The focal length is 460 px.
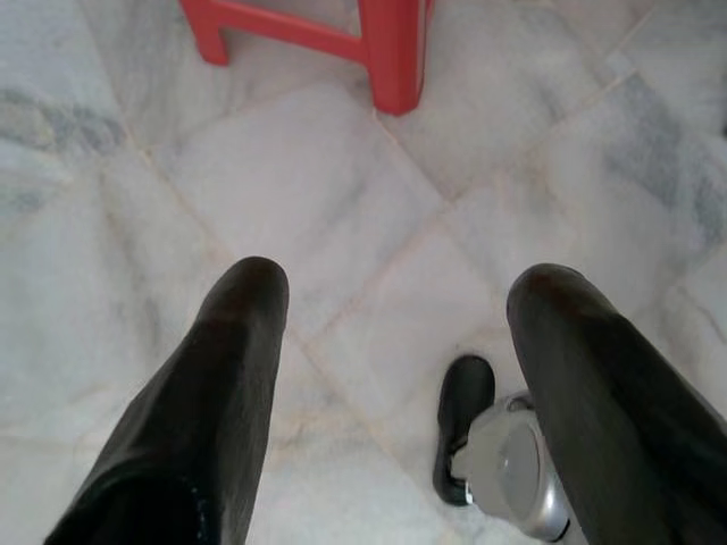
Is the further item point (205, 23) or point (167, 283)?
point (167, 283)

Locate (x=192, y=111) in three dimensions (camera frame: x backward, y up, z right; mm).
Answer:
(-677, 236, -258)

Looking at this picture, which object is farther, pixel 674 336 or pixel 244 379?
pixel 674 336

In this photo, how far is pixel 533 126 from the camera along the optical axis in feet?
2.166

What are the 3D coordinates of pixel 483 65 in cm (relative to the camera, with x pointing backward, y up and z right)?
(-67.2, 30.4, 17.4)

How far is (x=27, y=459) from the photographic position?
639mm

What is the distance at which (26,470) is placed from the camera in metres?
0.638

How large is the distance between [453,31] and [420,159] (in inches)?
8.12

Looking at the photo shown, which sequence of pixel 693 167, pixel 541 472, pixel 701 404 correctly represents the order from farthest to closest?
1. pixel 693 167
2. pixel 541 472
3. pixel 701 404

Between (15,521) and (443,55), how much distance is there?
90.1 cm

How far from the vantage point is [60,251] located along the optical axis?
0.665 meters

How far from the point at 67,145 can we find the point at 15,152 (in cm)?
8.1

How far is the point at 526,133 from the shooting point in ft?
2.163

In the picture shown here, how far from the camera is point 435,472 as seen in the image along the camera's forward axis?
590 millimetres

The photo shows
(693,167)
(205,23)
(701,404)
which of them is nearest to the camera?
(701,404)

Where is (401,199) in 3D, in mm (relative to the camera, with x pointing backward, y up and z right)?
(-651, 102, 51)

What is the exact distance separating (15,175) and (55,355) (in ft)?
0.914

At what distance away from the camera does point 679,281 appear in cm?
63.2

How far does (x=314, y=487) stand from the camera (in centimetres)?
61.4

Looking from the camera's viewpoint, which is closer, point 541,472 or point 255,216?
point 541,472

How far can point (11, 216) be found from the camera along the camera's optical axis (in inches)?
26.55

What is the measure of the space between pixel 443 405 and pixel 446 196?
28.7cm

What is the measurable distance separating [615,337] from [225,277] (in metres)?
0.073
